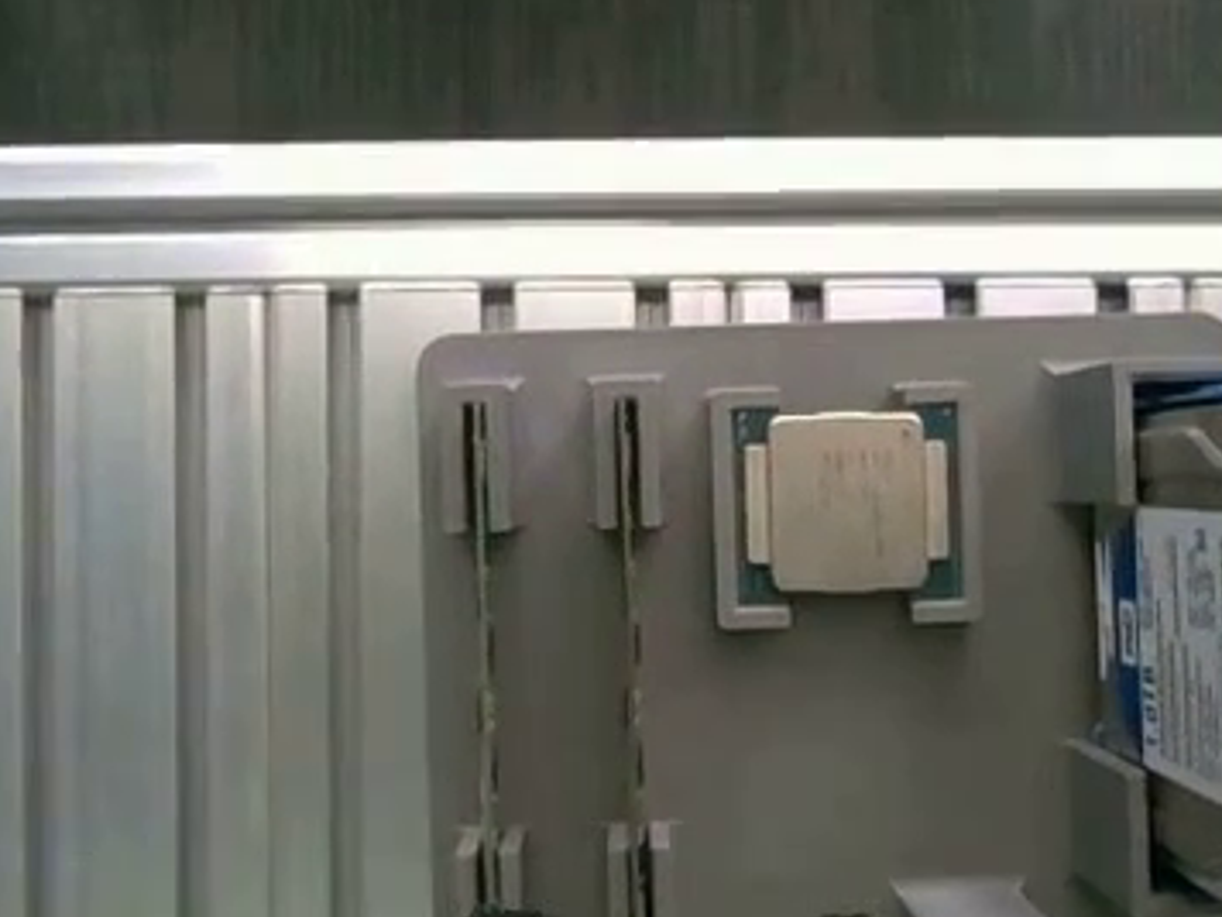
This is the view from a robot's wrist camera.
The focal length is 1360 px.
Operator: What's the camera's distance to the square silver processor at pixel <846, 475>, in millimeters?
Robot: Approx. 327 mm
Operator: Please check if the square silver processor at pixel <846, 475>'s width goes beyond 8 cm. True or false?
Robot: False
